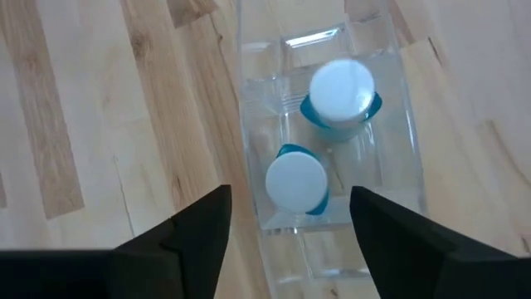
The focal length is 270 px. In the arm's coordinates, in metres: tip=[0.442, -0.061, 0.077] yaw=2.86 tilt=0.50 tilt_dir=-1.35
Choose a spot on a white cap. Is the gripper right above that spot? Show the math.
White cap: pixel (295, 177)
Going straight down, the gripper lands at: (291, 196)
Gap right in the picture ≈ 0.003 m
Gap up in the picture ≈ 0.008 m
Picture right, in the arm's axes = (cos(yaw), sin(yaw)) = (cos(2.86), sin(2.86)) = (-0.961, 0.278)
Picture up, in the arm's axes = (-sin(yaw), cos(yaw)) = (-0.278, -0.961)
Move = gap right * picture right + gap up * picture up = 0.003 * (-0.961, 0.278) + 0.008 * (-0.278, -0.961) = (-0.005, -0.007) m
Goal = tip + move = (0.442, -0.061) + (-0.005, -0.007) = (0.437, -0.068) m
Length of the move = sqrt((-0.005)^2 + (-0.007)^2) = 0.009 m
Lined up (within 0.02 m)? 0.009 < 0.02, so yes
